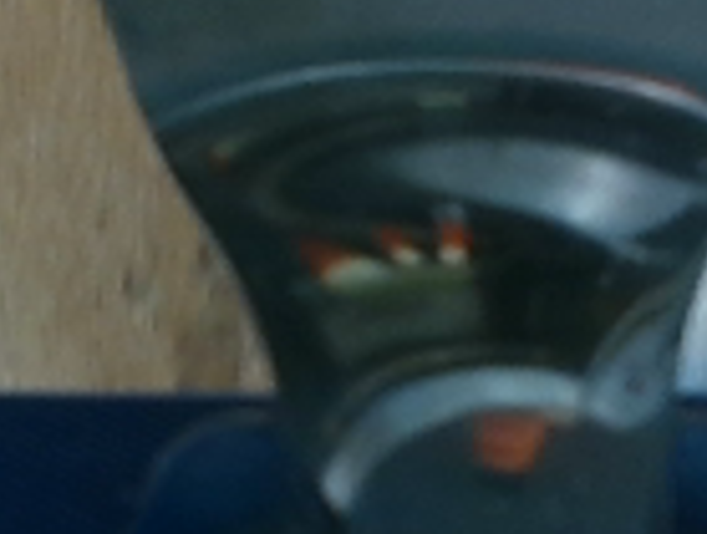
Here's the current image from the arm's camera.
Judging by eye, point (x=205, y=307) is 10.2 inches from the camera.
Point (x=119, y=231) sits 10.2 inches from the camera.
The distance from the camera to point (x=124, y=338) is 10.2 inches.
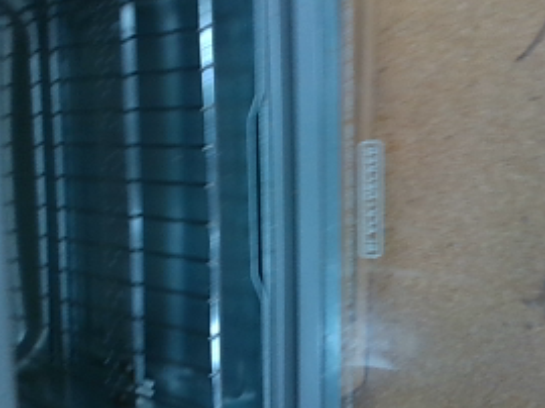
Judging by eye, point (x=45, y=217) is 18.0 inches from the camera.
Point (x=261, y=253) sits 12.7 inches from the camera.
The distance from the camera to point (x=380, y=87) is 14.7 inches.
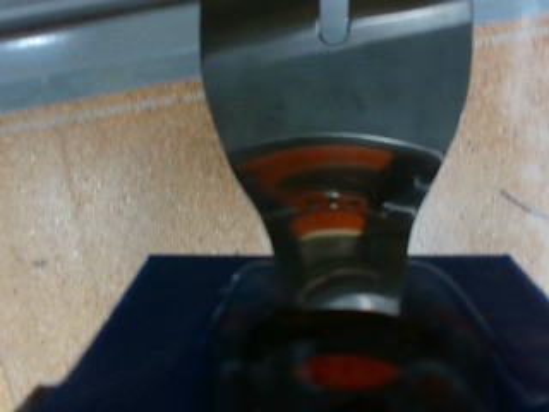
Judging by eye, point (x=66, y=79) is 6.5 inches from the camera.
Point (x=71, y=229) sits 9.4 inches from the camera.
The distance from the camera to point (x=91, y=218) is 9.4 inches.
